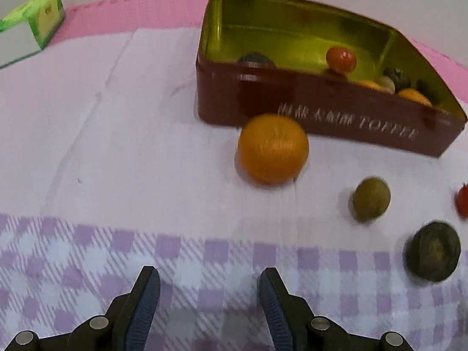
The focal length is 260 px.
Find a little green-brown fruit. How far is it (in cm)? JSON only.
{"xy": [370, 200], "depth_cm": 12.7}
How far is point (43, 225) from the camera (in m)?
0.136
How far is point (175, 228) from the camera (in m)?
0.137
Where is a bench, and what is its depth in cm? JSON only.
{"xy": [37, 156], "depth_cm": 16.2}
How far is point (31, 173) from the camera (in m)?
0.155
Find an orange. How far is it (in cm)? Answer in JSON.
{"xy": [273, 149], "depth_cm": 12.9}
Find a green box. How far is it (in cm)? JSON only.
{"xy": [27, 28], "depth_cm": 21.4}
